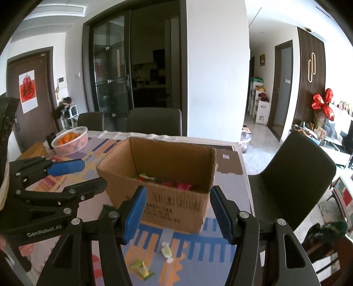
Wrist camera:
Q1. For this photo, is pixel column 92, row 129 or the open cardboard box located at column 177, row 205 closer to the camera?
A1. open cardboard box located at column 177, row 205

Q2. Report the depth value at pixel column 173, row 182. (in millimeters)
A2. 385

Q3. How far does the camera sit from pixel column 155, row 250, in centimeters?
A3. 23.2

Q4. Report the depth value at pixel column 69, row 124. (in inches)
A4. 66.9

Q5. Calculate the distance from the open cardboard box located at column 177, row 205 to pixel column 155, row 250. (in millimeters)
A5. 136

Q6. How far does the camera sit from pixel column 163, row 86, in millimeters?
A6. 1571

